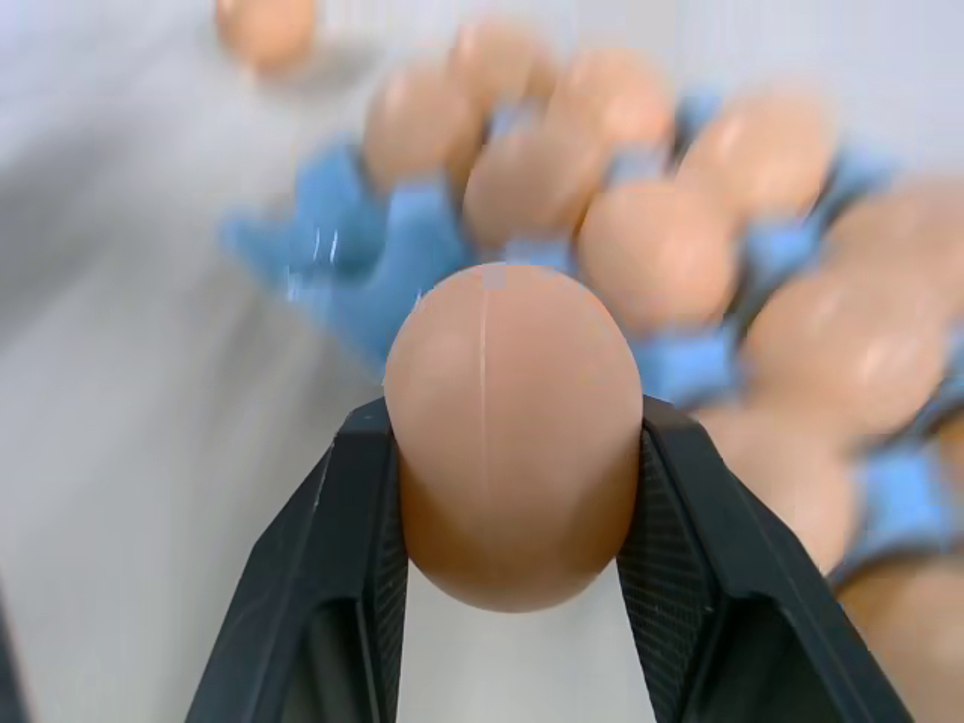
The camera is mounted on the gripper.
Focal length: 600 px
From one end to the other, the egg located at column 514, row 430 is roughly 0.045 m.
